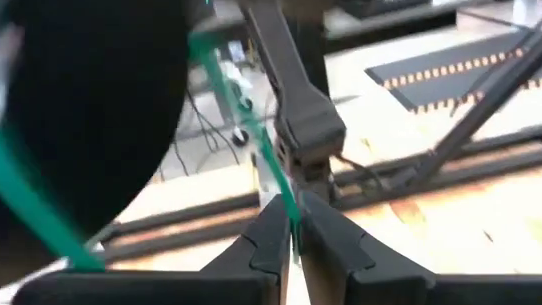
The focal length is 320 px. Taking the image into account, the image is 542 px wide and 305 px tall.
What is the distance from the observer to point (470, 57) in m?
2.525

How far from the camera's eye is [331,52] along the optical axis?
72.5 centimetres

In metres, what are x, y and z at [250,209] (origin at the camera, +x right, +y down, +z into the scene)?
(-0.032, 0.088, 0.502)

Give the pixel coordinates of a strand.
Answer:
[245, 118]

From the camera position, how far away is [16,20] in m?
0.061

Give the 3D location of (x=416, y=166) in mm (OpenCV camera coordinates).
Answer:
(200, 19, 445)

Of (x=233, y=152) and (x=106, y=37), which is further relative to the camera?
(x=233, y=152)

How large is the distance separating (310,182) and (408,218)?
0.454 feet

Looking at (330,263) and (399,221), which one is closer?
(330,263)

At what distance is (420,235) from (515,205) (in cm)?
12.9

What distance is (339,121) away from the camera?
0.399 m

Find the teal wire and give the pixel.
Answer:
(288, 208)

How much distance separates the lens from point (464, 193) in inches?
17.57

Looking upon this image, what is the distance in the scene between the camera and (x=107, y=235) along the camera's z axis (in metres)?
0.509

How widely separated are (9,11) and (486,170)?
53.0 centimetres

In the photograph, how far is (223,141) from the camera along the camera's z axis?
7.776 ft

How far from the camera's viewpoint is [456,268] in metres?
0.357

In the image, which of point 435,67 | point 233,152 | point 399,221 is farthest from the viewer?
point 435,67

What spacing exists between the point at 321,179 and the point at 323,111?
9.7 cm
